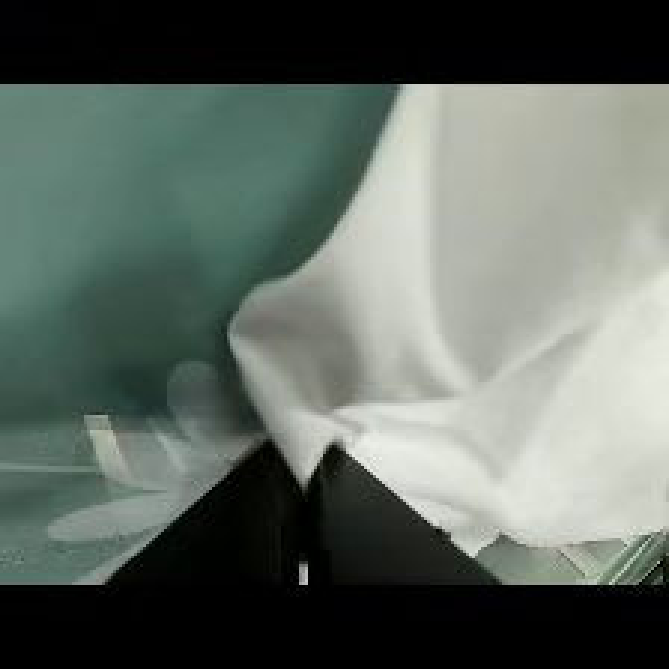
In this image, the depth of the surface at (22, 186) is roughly 103 millimetres.
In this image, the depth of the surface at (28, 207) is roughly 105 millimetres.
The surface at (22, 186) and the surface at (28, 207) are 3 millimetres apart.
